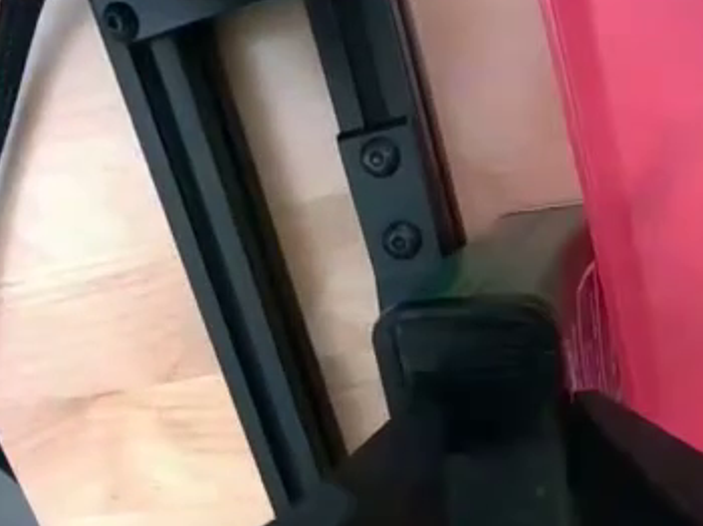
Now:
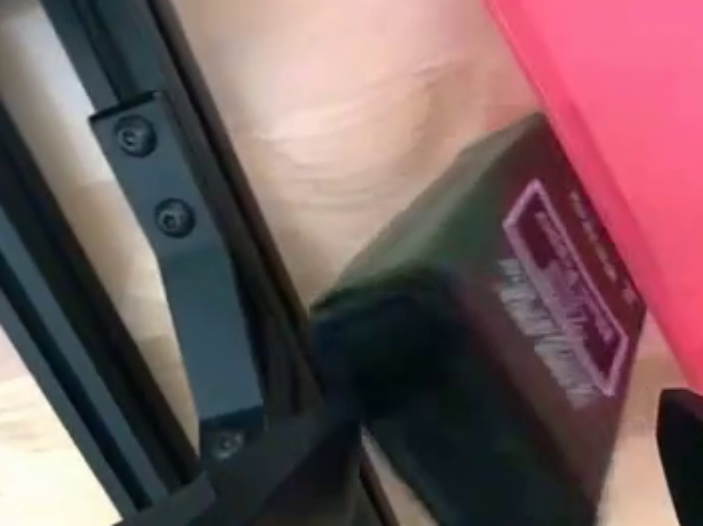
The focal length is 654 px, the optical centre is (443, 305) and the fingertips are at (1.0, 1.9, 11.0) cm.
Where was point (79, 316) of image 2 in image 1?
[275, 323]
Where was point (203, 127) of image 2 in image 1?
[435, 155]
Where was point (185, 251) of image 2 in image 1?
[406, 273]
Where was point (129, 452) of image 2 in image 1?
[298, 455]
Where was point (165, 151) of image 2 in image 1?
[405, 174]
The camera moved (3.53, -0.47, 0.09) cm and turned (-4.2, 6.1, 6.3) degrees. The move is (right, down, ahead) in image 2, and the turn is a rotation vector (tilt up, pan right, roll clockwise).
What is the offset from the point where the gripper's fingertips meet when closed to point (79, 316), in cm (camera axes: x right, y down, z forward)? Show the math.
Same point in image 1: (275, 323)
Lens distortion: small
With the camera's turn undone = (275, 323) rotated by (4.2, -6.1, -6.3) degrees = (199, 298)
Disparity in x = 199 - 79 = 120 px
Pixels from centre = 199 - 443 = -244 px
Depth = (focal length × move right - pixels from centre × move ahead) / disparity = (654 × 3.53 - (-244) × 0.09) / 120 = (2308.62 - (-21.96)) / 120 = 2330.58 / 120 = 19.4 cm
Right of the camera = (x - centre x) × depth / focal length = (79 - 443) × 19.4 / 654 = -10.8 cm
Down from the camera = (y - centre y) × depth / focal length = (316 - 305) × 19.4 / 654 = 0.3 cm
Offset = (right, down, depth) - fingertips = (-10.8, 0.3, 19.4) - (1.0, 1.9, 11.0) = (-11.8, -1.6, 8.4) cm
Between the fingers? no
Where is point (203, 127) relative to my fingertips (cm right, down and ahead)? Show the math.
Same point in image 1: (435, 155)
Lens distortion: small
With the camera's turn undone = (435, 155) rotated by (4.2, -6.1, -6.3) degrees = (345, 108)
Disparity in x = 345 - 203 = 142 px
Pixels from centre = 345 - 443 = -98 px
Depth = (focal length × move right - pixels from centre × move ahead) / disparity = (654 × 3.53 - (-98) × 0.09) / 142 = (2308.62 - (-8.82)) / 142 = 2317.44 / 142 = 16.3 cm
Right of the camera = (x - centre x) × depth / focal length = (203 - 443) × 16.3 / 654 = -6.0 cm
Down from the camera = (y - centre y) × depth / focal length = (127 - 305) × 16.3 / 654 = -4.4 cm
Offset = (right, down, depth) - fingertips = (-6.0, -4.4, 16.3) - (1.0, 1.9, 11.0) = (-7.0, -6.3, 5.3) cm
Between the fingers? no
